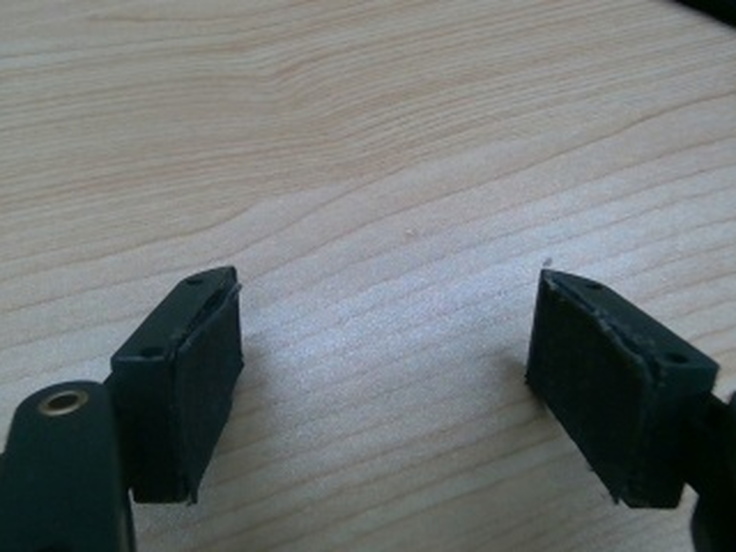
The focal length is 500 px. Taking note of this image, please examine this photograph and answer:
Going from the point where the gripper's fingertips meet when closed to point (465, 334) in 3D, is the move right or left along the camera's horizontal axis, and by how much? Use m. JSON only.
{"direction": "right", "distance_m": 0.019}

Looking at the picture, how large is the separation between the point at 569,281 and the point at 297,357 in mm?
56

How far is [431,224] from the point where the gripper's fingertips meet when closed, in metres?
0.028

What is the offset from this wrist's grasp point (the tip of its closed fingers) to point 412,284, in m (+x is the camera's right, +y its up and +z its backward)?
(0.008, 0.006, -0.004)

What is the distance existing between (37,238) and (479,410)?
11.2 cm

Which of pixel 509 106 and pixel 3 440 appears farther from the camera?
pixel 509 106

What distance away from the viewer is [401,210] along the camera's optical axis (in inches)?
5.06

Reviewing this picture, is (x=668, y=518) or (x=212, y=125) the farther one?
(x=212, y=125)

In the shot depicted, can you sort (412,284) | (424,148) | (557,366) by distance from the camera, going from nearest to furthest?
(557,366)
(412,284)
(424,148)

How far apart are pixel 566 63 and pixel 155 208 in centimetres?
13.2

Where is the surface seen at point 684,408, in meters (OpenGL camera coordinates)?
(0.040, -0.017, -0.065)

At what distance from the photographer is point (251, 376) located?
10.5 cm

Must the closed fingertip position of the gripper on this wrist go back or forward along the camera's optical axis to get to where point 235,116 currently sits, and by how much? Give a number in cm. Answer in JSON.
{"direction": "forward", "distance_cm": 2.9}

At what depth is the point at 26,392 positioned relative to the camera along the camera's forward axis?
100 mm

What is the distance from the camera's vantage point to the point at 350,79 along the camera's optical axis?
0.153 m

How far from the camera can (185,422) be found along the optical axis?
2.48 inches

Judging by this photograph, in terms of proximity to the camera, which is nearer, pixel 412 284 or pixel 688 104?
pixel 412 284

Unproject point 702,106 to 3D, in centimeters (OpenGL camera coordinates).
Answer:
(9.9, 5.0, -15.3)

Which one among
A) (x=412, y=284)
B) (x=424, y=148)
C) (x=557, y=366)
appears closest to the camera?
(x=557, y=366)

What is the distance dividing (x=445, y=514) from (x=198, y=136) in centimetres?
11.4

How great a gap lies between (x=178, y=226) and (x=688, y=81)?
15.8 centimetres

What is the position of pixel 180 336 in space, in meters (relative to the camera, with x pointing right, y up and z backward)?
(-0.025, -0.008, -0.064)

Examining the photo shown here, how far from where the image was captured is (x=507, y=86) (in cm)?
15.4

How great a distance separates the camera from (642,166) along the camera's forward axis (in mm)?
140

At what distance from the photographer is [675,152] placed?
143mm

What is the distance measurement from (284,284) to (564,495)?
0.072m

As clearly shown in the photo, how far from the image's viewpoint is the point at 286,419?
10.1cm
